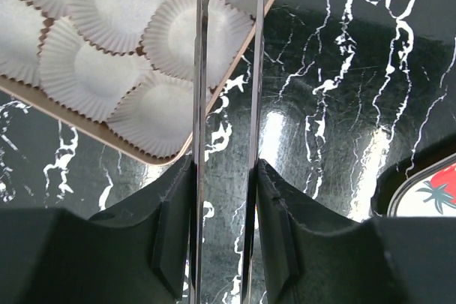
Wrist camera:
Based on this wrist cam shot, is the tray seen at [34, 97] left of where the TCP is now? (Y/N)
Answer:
Y
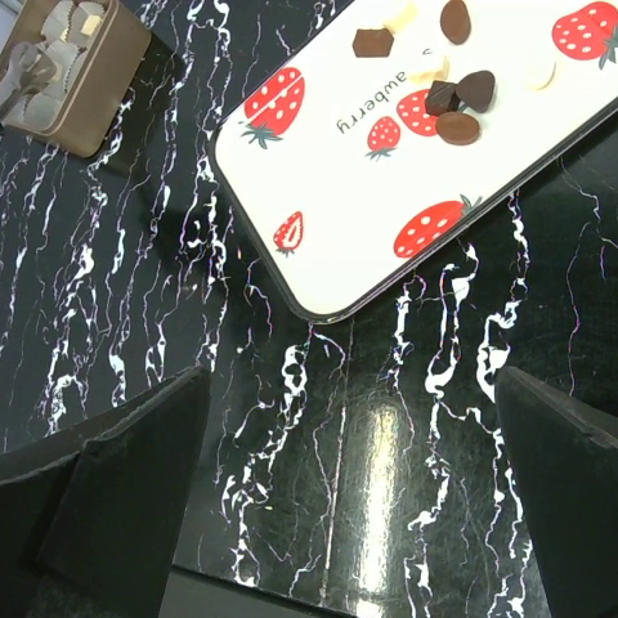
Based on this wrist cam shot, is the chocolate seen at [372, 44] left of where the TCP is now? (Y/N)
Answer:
N
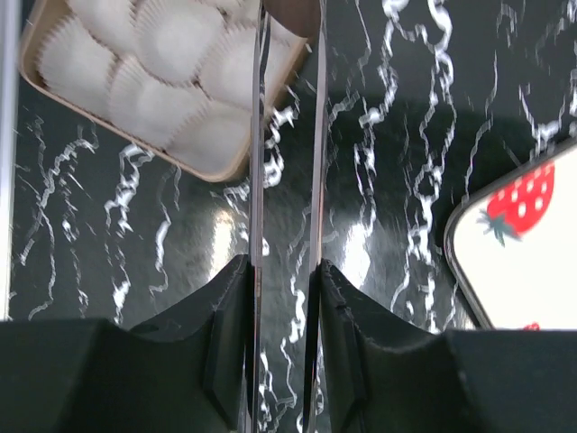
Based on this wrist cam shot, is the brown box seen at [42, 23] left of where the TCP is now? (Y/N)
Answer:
Y
